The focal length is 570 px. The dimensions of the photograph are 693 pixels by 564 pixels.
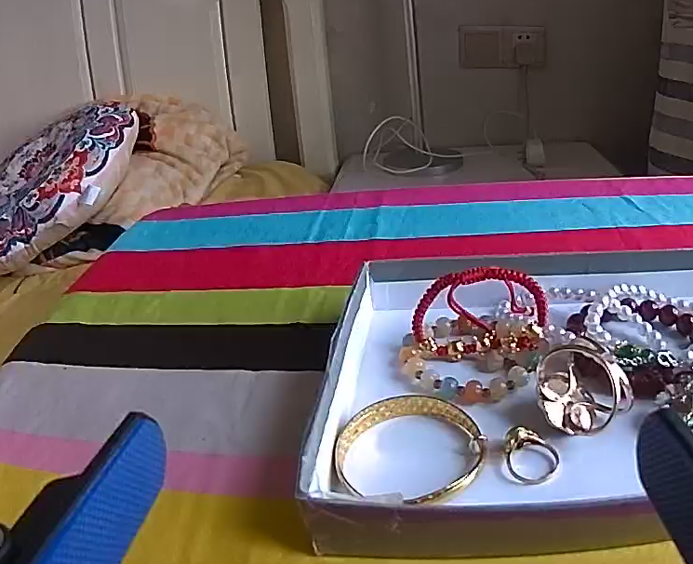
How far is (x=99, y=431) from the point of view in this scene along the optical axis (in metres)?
0.264

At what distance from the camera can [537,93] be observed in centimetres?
106.3

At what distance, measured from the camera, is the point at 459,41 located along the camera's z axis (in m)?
1.036

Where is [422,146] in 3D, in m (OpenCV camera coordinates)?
(0.145, -0.260, 1.076)

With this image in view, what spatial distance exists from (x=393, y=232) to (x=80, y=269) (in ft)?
2.075

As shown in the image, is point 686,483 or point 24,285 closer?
point 686,483

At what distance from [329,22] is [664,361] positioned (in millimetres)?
996

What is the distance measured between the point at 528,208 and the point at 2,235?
2.499 ft

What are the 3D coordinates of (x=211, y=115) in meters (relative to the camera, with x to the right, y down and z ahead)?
(-0.271, -0.325, 1.085)

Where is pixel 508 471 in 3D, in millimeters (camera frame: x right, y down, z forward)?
(61, 73, 206)

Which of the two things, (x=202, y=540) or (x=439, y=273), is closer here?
(x=202, y=540)

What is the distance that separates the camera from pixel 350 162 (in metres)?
1.135

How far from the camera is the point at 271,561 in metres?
0.191

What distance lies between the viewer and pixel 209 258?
0.430 m

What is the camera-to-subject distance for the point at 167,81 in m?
1.101

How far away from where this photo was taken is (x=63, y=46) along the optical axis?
42.56 inches

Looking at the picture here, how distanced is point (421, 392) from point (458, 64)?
3.103ft

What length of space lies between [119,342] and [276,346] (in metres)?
0.105

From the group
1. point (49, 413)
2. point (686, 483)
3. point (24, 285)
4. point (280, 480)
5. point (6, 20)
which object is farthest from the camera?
point (6, 20)

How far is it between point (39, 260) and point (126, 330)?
2.066ft

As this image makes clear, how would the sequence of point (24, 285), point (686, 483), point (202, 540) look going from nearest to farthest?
1. point (686, 483)
2. point (202, 540)
3. point (24, 285)

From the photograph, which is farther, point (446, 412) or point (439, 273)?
point (439, 273)

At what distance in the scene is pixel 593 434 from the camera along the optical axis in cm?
21.7
